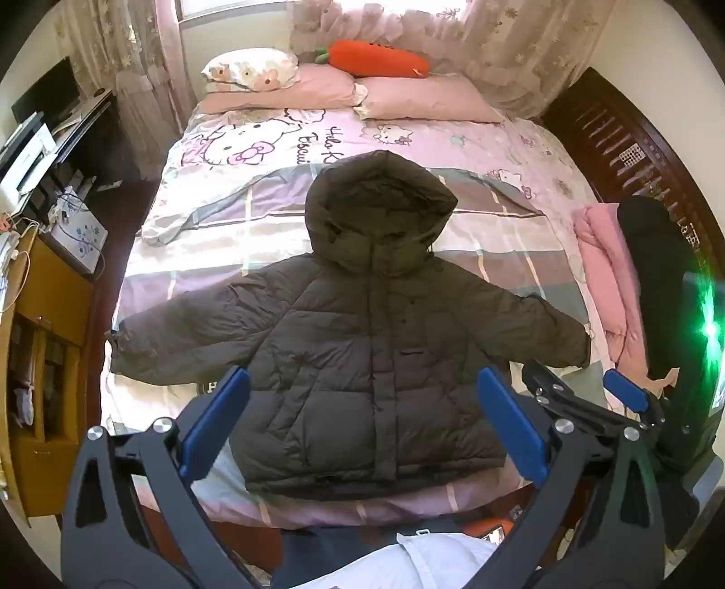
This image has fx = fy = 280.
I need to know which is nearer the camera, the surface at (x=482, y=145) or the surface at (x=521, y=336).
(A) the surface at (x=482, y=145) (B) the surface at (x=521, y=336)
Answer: B
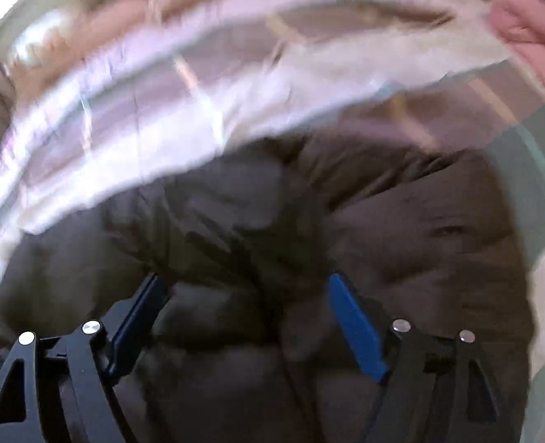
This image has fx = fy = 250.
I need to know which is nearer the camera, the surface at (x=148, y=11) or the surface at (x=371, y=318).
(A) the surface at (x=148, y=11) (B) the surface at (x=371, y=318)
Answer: B
